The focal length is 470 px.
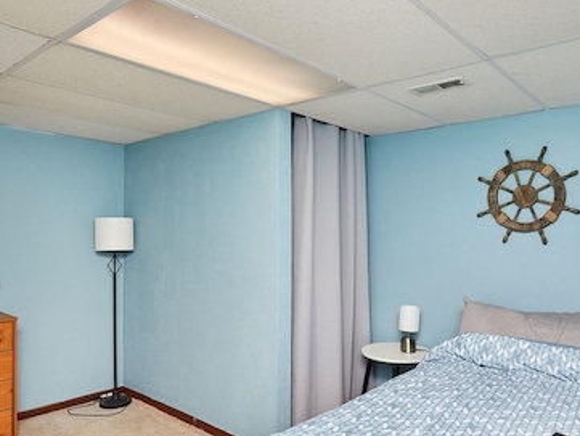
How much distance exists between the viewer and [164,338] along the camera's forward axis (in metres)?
3.77

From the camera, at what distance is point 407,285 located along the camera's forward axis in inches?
137

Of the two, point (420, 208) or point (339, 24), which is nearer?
point (339, 24)

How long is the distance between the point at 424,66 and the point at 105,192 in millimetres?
2995

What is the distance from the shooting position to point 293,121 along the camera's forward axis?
3.27 meters

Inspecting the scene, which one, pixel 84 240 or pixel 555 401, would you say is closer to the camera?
pixel 555 401

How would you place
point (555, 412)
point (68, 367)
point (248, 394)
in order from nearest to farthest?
point (555, 412), point (248, 394), point (68, 367)

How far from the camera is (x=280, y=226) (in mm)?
3006

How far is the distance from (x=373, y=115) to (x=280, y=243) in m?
1.04

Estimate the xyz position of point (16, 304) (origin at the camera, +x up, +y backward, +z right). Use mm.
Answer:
(-663, -3609, -2057)

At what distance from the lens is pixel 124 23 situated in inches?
81.5

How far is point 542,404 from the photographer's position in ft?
6.32

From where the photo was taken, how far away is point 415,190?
3.49 m

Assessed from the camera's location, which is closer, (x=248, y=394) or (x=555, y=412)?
(x=555, y=412)

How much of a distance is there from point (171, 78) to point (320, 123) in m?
1.23

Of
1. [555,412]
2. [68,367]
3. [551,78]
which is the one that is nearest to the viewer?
[555,412]

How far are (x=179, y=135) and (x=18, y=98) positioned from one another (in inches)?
44.6

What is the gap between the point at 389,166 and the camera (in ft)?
12.0

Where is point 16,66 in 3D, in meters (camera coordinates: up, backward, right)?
(0.73, -2.38, -1.32)

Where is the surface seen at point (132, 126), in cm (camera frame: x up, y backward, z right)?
(67, -356, -115)

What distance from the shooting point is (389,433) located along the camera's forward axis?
64.7 inches

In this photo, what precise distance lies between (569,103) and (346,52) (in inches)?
62.0

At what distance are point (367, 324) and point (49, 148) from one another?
285 centimetres
